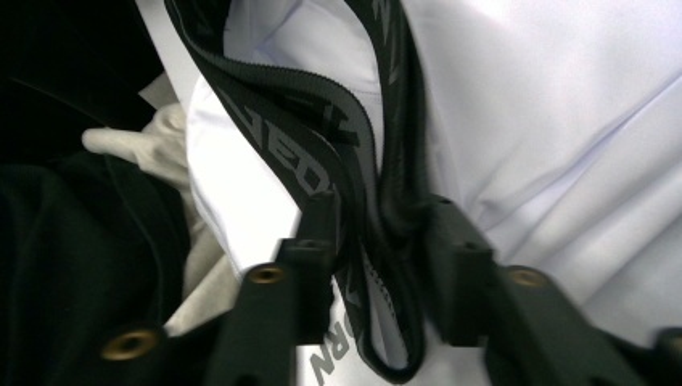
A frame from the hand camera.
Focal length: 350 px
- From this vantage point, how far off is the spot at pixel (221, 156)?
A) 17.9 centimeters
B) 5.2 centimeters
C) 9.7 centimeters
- A
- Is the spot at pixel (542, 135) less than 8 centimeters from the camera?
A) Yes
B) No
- B
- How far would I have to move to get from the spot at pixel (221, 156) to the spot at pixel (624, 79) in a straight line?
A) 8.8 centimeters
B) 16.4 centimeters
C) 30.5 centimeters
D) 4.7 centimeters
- B
